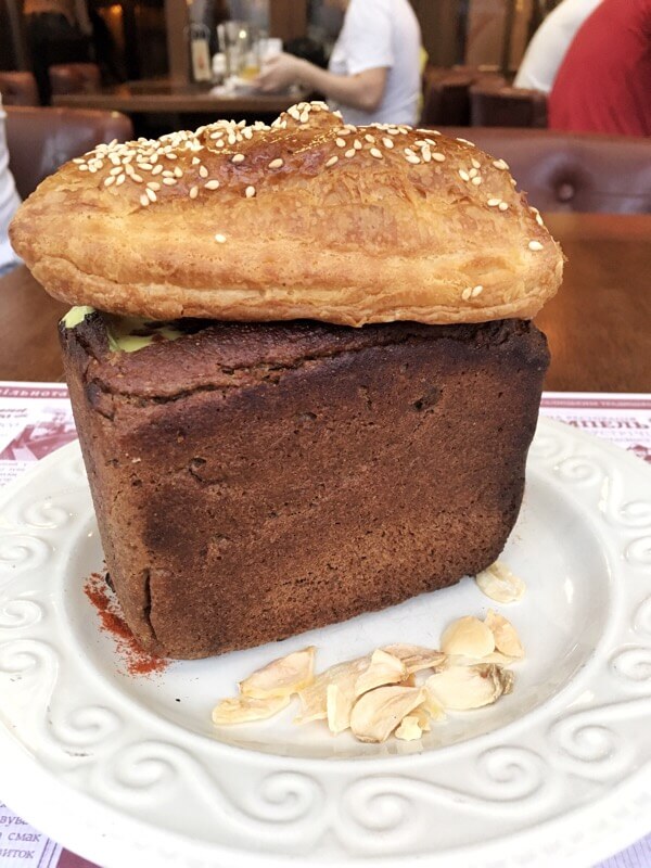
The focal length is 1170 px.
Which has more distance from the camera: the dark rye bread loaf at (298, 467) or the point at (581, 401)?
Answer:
The point at (581, 401).
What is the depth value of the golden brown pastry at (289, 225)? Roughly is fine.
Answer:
~28 cm.
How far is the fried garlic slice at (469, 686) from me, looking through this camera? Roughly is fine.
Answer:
~29 cm.
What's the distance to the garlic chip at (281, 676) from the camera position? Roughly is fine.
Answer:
~29 cm.
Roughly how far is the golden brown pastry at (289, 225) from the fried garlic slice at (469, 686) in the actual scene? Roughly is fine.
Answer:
~12 cm.
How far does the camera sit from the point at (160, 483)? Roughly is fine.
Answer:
~28 cm.
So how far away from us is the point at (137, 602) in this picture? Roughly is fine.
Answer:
~30 cm.
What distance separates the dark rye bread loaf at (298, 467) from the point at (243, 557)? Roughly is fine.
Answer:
~3 cm.
